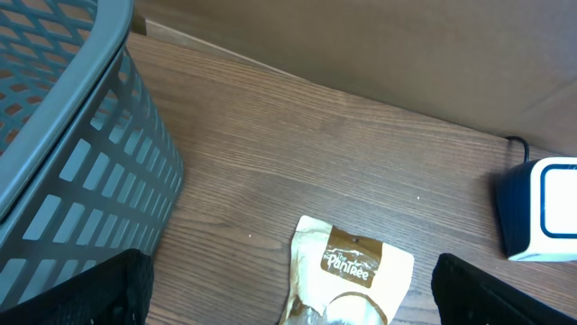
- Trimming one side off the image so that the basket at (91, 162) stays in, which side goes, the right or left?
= right
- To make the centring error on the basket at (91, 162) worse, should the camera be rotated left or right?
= right
